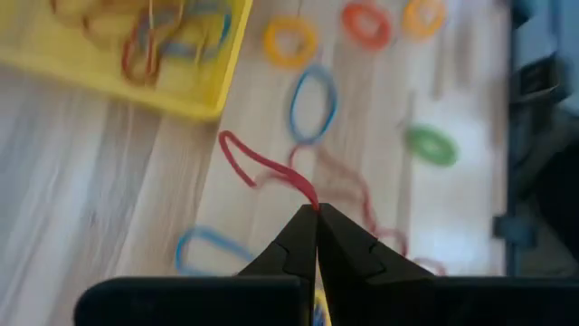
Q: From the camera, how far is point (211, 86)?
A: 23.1 cm
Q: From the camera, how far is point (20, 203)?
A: 19.1 cm
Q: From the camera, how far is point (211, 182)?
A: 23.1 cm
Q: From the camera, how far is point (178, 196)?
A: 22.2 cm
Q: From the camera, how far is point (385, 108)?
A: 29.6 cm
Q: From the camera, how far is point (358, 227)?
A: 8.4 cm
